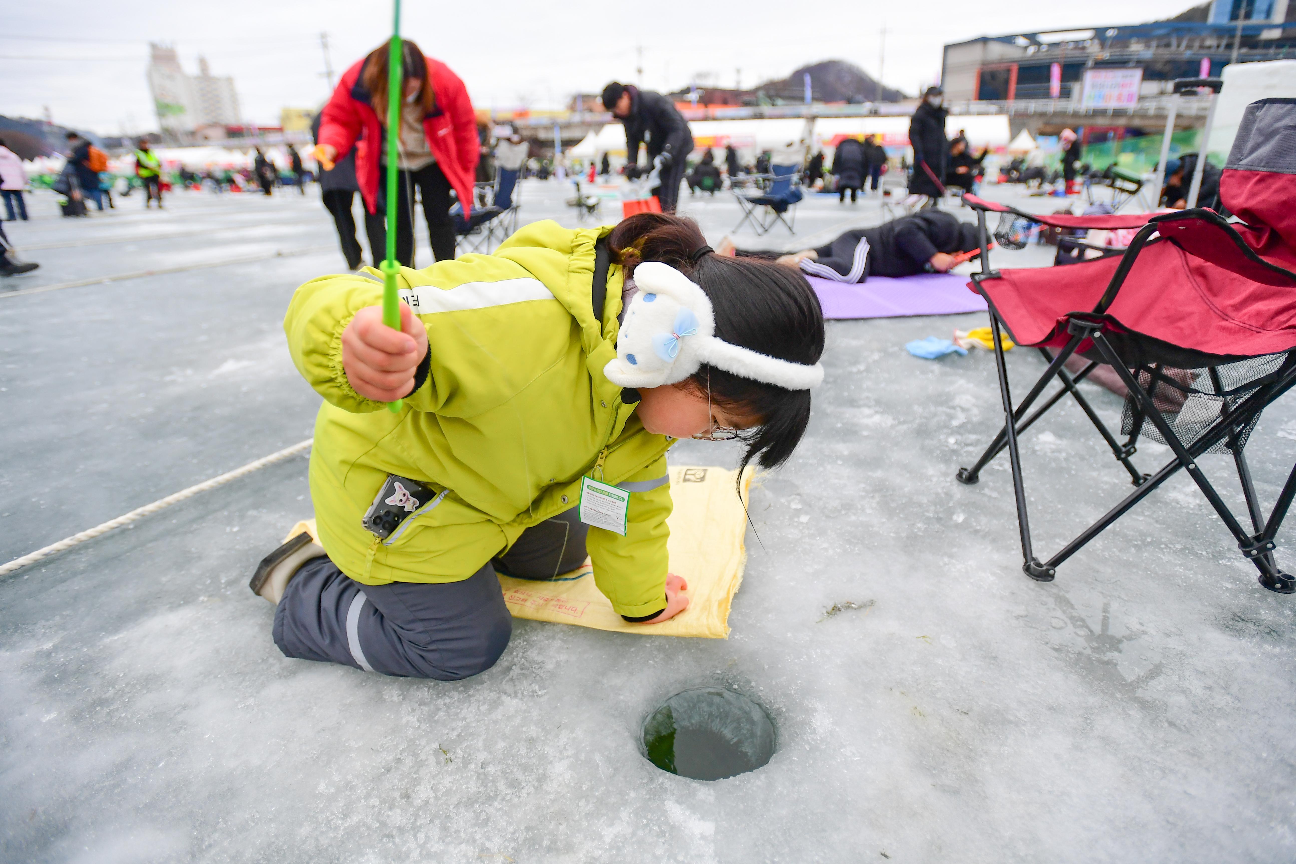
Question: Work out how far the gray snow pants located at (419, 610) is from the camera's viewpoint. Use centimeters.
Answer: 109.1 cm

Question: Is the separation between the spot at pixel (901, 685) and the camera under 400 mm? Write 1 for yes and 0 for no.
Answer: 0

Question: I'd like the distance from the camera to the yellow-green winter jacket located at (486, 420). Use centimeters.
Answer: 91.7 cm

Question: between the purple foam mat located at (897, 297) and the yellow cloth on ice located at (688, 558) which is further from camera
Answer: the purple foam mat

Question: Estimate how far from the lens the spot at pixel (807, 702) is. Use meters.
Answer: 1.042 m

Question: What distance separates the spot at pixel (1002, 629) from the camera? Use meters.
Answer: 1.164 m

